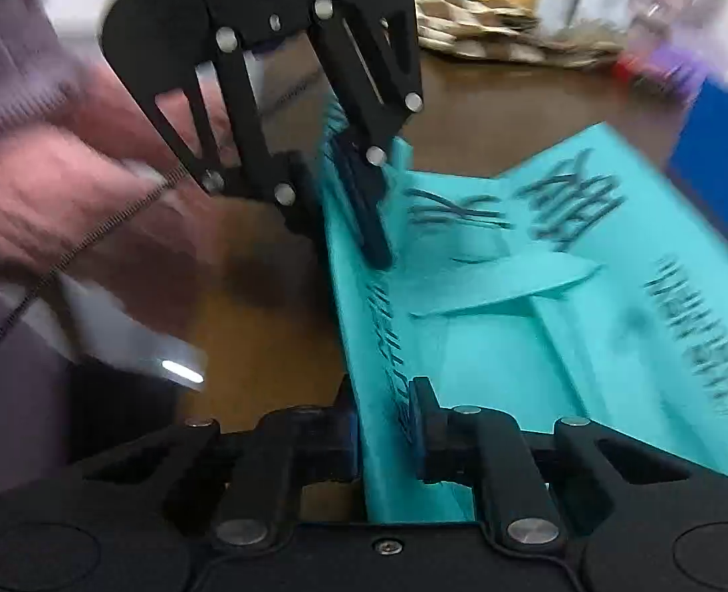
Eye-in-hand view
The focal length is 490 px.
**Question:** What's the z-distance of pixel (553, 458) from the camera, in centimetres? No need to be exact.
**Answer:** The camera sees pixel (553, 458) at a depth of 9 cm.

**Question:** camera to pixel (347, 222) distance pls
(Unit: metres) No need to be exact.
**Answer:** Pixel (347, 222) is at a depth of 0.21 m.

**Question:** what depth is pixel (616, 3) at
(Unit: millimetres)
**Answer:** Pixel (616, 3) is at a depth of 941 mm.

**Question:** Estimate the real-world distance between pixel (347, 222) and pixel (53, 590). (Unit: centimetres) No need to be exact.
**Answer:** Straight-line distance, pixel (347, 222) to pixel (53, 590): 19 cm.

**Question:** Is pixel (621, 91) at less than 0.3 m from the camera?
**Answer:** No

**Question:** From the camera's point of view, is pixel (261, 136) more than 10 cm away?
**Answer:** Yes

